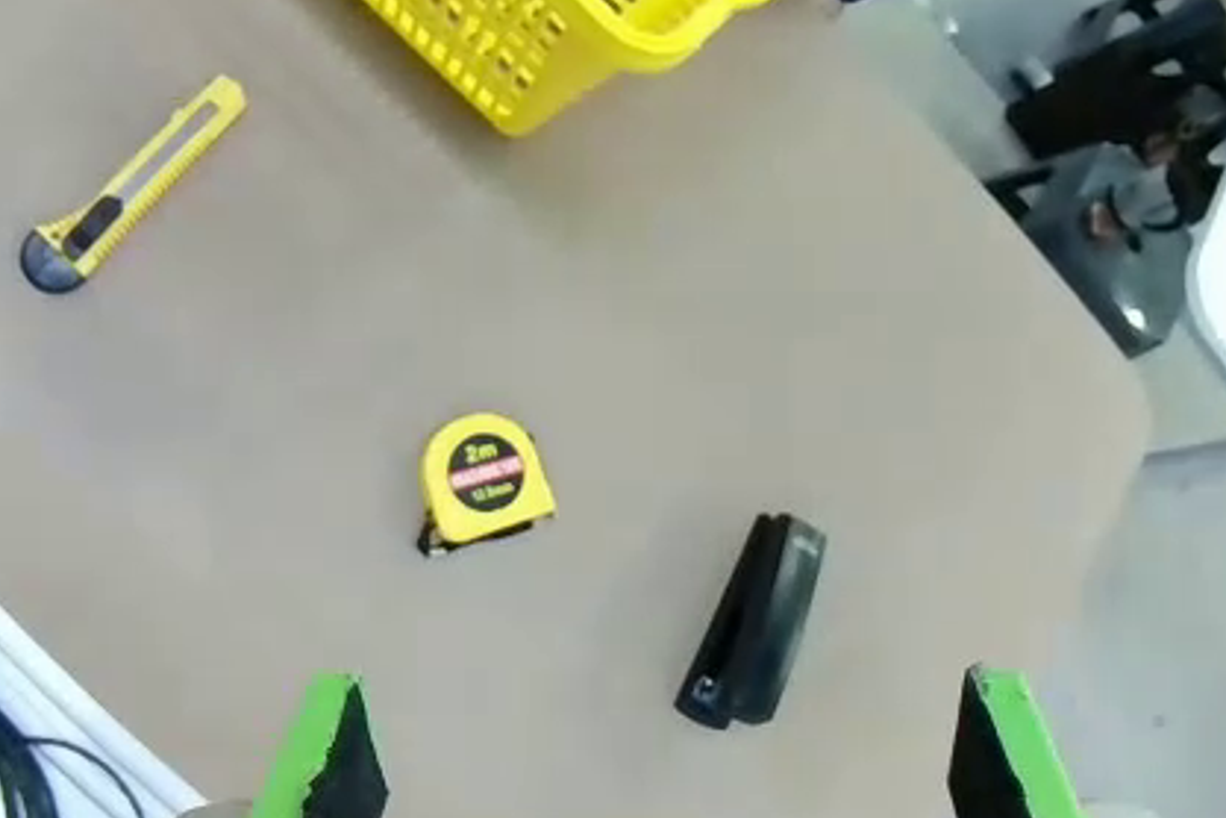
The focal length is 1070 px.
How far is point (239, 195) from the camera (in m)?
0.512
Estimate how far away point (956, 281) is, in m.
0.689
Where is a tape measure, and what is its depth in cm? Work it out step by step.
Location: (486, 486)
Endpoints: (457, 419), (490, 538)
Span in the image = sqrt((490 - 457)^2 + (538 - 419)^2) = 123 px
Real span: about 6.0 cm
Depth = focal length * real span / span in the image = 1070 * 6.0 / 123 = 52.2 cm
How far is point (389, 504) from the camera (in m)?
0.515
